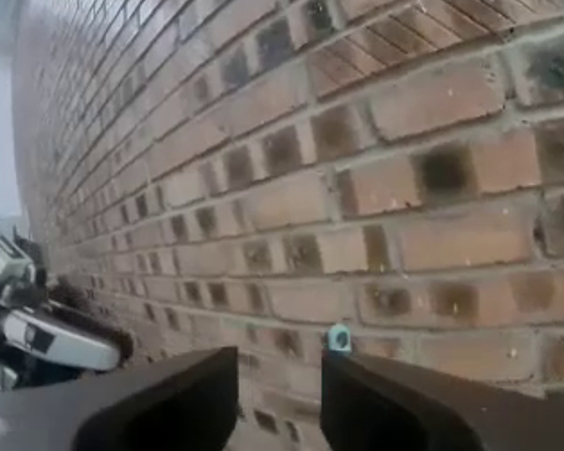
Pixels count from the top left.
1. What's the straight distance from the surface at [205, 61] over to the surface at [220, 90]? A rough figure will do. Write numbers in words.
fifty-seven millimetres
2. How far would I have to move to get from the surface at [527, 209] to the surface at [76, 26] in a straight line? A rough figure will do. Write numbers in words.
one thousand two hundred thirty-eight millimetres
3. what is distance between the surface at [489, 326] and the surface at [374, 81]
A rough figure will do. Write numbers in words.
two hundred forty-seven millimetres
4. What depth would a depth sensor at the camera report for the surface at [489, 326]? A rough figure will do. Write numbers in words.
two hundred four millimetres
5. Looking at this photo, what's the depth of the surface at [527, 209]? A rough figure will do. Write numbers in words.
one hundred seventy-three millimetres
